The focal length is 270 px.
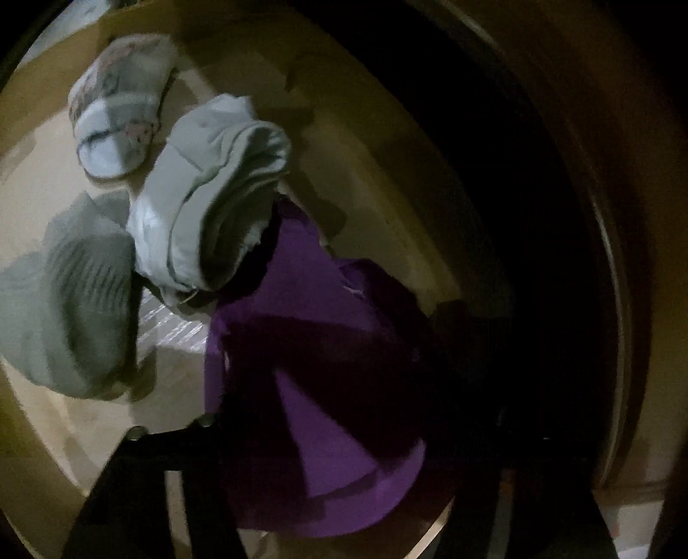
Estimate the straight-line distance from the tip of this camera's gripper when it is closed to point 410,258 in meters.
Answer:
0.106

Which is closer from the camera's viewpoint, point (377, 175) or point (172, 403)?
point (172, 403)

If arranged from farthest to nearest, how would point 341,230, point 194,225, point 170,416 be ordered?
point 341,230, point 170,416, point 194,225

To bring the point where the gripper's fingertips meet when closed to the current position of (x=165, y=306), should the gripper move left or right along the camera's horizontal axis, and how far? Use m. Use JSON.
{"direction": "left", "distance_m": 0.088}

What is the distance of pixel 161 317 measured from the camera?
0.361 feet

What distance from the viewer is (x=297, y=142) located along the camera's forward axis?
165 mm

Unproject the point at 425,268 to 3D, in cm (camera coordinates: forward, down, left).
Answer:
(19.2, -2.1, -6.5)

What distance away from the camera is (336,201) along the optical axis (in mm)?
172

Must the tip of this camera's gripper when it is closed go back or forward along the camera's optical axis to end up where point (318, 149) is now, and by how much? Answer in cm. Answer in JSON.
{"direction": "forward", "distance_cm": 4.2}

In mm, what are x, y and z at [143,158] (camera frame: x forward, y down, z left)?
(111, -84, 119)

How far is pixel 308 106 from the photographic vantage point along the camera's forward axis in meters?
0.169

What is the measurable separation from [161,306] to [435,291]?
183 millimetres

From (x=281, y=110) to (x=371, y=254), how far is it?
0.431 feet

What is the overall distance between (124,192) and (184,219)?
0.238 ft

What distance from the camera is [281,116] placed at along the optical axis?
0.527ft

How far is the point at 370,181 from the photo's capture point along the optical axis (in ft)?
0.600

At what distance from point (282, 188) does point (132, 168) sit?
0.100 m

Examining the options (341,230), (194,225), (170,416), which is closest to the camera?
(194,225)

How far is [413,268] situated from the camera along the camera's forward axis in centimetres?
19.3

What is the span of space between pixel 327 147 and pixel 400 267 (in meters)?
0.105

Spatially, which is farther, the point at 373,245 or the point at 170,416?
the point at 373,245

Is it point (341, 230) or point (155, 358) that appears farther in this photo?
point (341, 230)

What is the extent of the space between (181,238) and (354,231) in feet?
0.388

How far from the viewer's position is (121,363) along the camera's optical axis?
9.3 cm

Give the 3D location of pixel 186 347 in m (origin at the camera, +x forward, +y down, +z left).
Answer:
(0.114, 0.025, 0.076)

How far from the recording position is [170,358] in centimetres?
10.9

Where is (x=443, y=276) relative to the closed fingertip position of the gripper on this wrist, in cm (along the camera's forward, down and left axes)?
(5.7, -5.2, -7.6)
